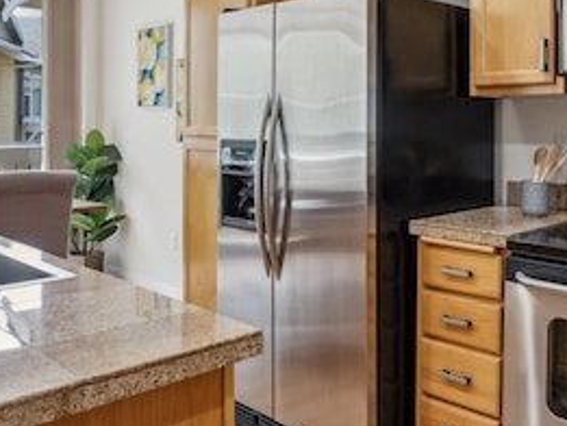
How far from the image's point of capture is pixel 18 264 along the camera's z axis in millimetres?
1827

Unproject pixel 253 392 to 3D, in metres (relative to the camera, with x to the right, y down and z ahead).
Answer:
(-0.10, 0.70, 2.93)

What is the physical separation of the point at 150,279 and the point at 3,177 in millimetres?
1995

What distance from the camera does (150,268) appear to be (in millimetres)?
5364

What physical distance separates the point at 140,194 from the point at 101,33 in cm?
138

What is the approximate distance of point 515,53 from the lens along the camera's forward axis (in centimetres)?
229

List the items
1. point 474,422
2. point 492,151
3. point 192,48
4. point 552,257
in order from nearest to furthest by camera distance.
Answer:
point 552,257 < point 474,422 < point 492,151 < point 192,48

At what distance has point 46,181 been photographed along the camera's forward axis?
3682mm

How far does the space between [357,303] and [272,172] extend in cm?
59

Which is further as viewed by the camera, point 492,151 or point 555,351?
point 492,151

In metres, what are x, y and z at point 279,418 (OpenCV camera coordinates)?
(0.01, 0.77, 2.80)

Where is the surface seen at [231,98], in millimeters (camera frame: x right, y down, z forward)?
(-199, -468, 2893)

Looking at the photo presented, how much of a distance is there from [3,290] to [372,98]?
4.05 ft

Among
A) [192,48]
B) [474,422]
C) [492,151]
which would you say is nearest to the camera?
[474,422]

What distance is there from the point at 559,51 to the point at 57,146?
454cm

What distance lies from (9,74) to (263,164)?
374cm

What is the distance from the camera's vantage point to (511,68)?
231 centimetres

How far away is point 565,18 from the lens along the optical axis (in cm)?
207

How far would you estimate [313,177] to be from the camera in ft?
8.28

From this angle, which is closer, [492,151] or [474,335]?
[474,335]

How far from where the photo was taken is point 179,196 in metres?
5.01

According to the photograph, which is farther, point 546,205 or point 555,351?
point 546,205

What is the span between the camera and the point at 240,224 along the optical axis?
2918mm
